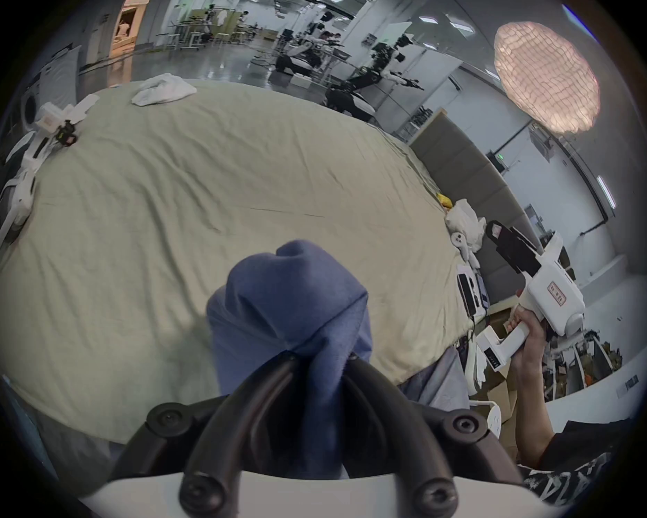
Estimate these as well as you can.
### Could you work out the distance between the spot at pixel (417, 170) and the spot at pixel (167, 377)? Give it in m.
1.146 metres

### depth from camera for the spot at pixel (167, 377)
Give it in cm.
15.6 centimetres

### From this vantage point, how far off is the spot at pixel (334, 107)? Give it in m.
2.023 metres

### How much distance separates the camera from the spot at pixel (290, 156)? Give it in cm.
44.6 centimetres

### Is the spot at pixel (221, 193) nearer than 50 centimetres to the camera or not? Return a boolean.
True

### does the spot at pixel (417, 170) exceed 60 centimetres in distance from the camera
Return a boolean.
True

